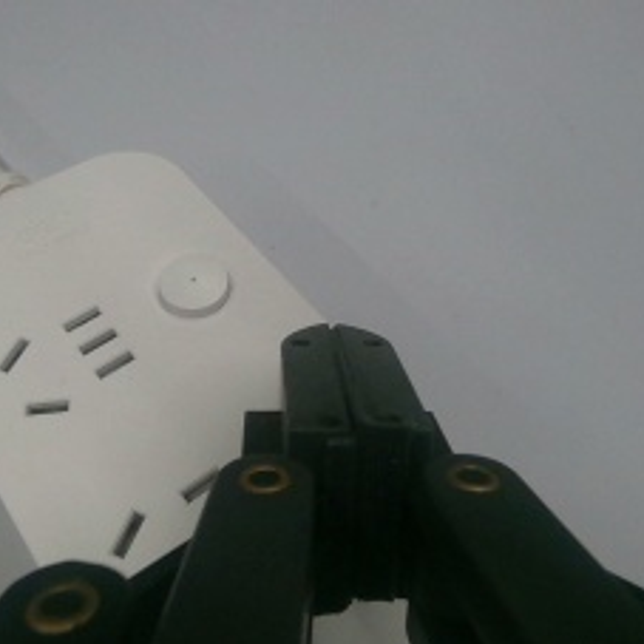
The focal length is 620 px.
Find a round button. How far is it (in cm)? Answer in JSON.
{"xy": [191, 287], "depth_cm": 12.5}
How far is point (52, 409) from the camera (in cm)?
11.2
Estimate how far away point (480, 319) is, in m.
0.164
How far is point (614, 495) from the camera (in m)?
0.140
